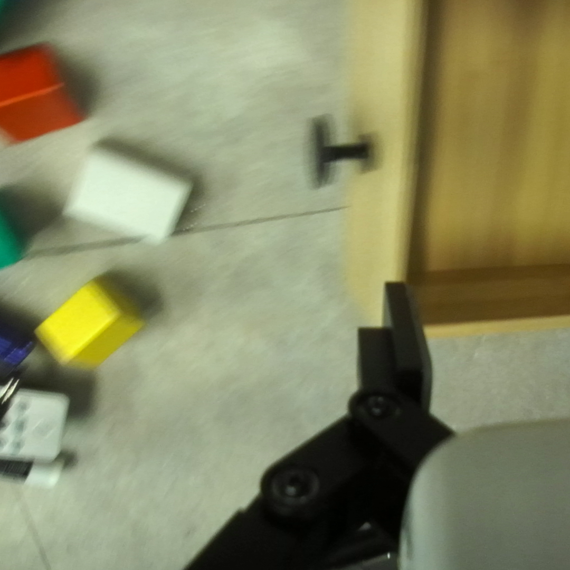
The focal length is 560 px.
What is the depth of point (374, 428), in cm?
10.0
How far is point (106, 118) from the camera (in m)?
0.31
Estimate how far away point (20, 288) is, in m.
0.34
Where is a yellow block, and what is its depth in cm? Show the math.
Position in the image: (96, 321)
Opposite edges: (67, 300), (113, 352)
Span in pixels = sqrt((113 - 67)**2 + (352 - 300)**2) = 69 px
Real span ~ 3.9 cm
Depth = focal length * real span / span in pixels = 560 * 3.9 / 69 = 31.7 cm
